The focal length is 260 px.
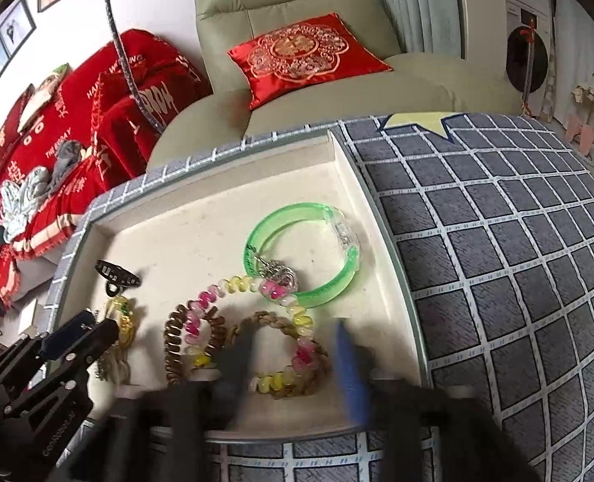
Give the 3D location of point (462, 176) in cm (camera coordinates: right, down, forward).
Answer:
(14.3, -5.9, 18.6)

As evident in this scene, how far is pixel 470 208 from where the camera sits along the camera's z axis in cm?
16.5

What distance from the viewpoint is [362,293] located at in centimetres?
14.6

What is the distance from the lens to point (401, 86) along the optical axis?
0.488m

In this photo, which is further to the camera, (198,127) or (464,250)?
(198,127)

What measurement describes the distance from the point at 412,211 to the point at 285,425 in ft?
0.536

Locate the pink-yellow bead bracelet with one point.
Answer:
(255, 288)

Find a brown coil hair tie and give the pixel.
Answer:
[175,344]

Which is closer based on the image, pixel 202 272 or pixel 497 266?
pixel 497 266

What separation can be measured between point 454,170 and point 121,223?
345 millimetres

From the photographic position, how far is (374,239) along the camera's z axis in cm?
15.0

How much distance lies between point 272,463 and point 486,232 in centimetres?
20.3

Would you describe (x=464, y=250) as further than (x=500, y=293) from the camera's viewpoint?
Yes

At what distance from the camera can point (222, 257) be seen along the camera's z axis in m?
0.187

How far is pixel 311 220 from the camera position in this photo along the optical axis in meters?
0.188

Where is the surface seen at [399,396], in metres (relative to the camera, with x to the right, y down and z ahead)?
(0.030, 0.044, 0.059)

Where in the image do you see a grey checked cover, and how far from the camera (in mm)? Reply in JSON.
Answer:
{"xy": [509, 290], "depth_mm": 121}

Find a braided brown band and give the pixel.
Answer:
(284, 324)

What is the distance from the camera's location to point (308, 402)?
115 millimetres

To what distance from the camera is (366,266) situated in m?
0.156

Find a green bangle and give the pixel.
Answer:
(300, 255)

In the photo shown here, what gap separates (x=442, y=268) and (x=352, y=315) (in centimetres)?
6.7
